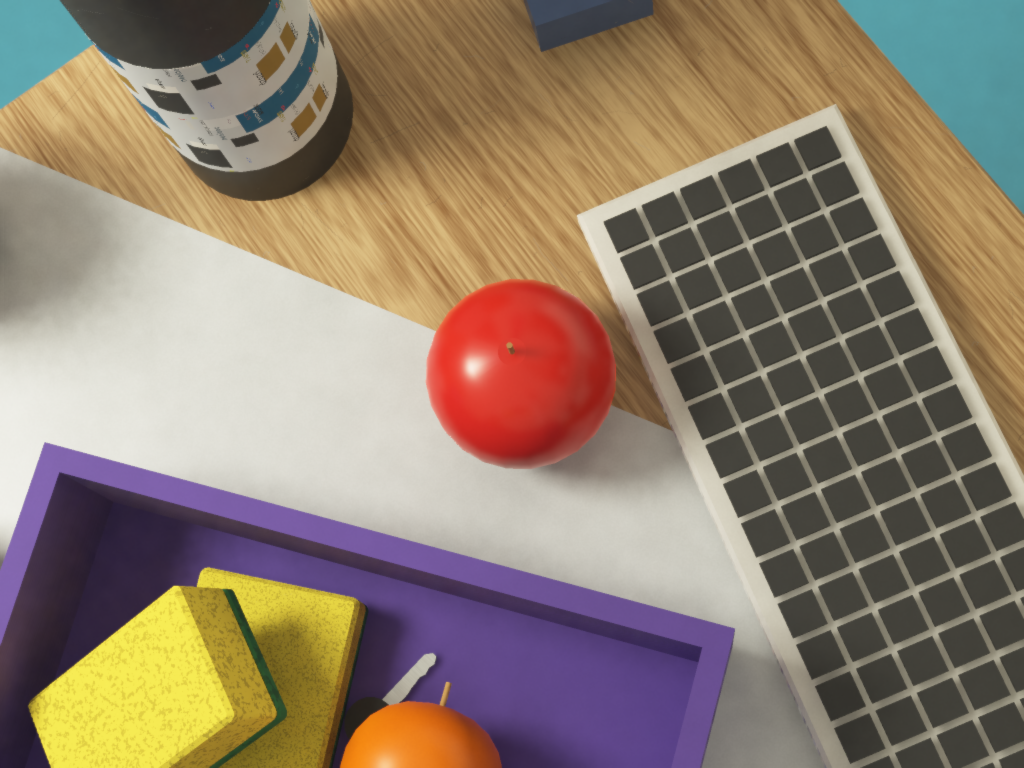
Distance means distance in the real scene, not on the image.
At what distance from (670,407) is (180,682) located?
0.244 meters

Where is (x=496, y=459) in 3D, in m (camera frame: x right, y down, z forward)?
(-0.007, 0.032, 0.771)

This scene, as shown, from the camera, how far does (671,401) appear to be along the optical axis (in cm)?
80.2

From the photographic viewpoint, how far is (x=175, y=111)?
0.757m

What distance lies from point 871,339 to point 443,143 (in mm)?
223

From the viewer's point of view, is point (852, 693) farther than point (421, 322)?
No

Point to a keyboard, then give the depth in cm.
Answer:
(833, 443), 78.7 cm

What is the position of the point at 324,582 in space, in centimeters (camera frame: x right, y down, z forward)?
(-8.4, 8.9, 81.0)

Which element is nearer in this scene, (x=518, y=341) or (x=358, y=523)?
(x=518, y=341)

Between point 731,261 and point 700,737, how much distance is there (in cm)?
22.2

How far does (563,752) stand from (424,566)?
0.114 metres

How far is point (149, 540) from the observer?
82.3 centimetres

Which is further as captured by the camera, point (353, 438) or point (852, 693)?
point (353, 438)

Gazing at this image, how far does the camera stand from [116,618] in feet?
2.677

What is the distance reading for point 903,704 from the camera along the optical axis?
0.758 metres

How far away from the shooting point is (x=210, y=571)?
79.2cm

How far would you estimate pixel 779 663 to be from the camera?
2.533ft

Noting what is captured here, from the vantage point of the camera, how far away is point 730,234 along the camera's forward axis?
81.5cm
